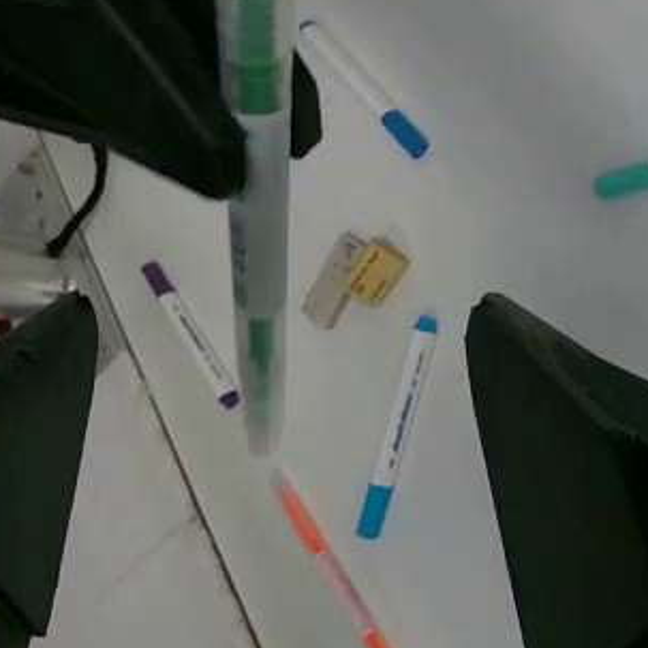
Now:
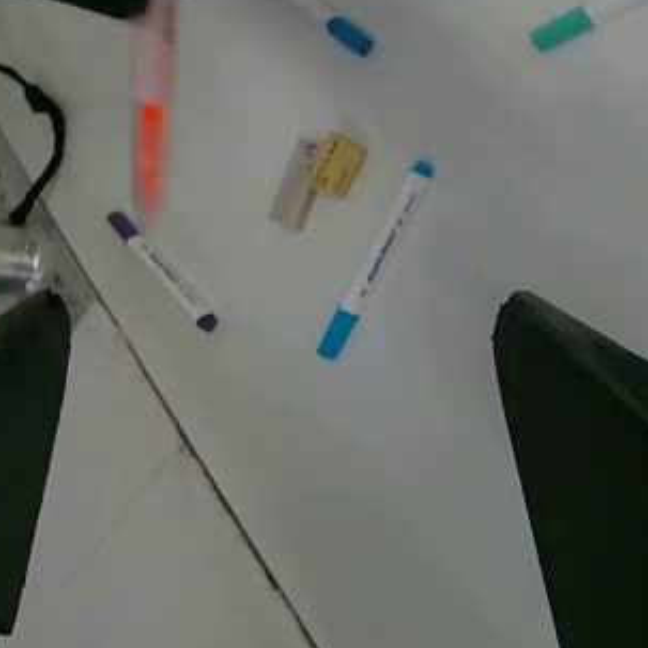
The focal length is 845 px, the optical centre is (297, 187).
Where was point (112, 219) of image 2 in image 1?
[147, 270]
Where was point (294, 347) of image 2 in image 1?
[313, 447]
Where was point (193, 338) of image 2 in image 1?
[214, 412]
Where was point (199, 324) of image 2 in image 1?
[222, 400]
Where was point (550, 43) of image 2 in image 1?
[615, 193]
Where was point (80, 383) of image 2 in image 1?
[102, 429]
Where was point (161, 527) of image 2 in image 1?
[167, 591]
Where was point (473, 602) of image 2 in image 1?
out of view
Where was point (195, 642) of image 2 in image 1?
out of view
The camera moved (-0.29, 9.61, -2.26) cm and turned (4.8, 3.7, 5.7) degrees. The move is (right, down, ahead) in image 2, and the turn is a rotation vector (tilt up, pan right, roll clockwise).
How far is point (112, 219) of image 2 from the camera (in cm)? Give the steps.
Match in image 1: (147, 270)
Lens distortion: small
Without the rotation = (147, 270) rotated by (-4.8, -3.7, -5.7) degrees = (101, 361)
Disparity in y = 361 - 219 = 142 px
Pixels from centre = 361 - 187 = 174 px
Depth = (focal length · move down - pixels from centre · move ahead) / disparity = (845 · 9.61 - 174 · (-2.26)) / 142 = (8120.45 - (-393.24)) / 142 = 8513.69 / 142 = 60.0 cm
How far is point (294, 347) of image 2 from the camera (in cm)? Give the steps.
Match in image 1: (313, 447)
Lens distortion: small
Without the rotation = (313, 447) rotated by (-4.8, -3.7, -5.7) degrees = (288, 526)
Disparity in y = 526 - 347 = 179 px
Pixels from centre = 526 - 187 = 339 px
Depth = (focal length · move down - pixels from centre · move ahead) / disparity = (845 · 9.61 - 339 · (-2.26)) / 179 = (8120.45 - (-766.14)) / 179 = 8886.59 / 179 = 49.6 cm
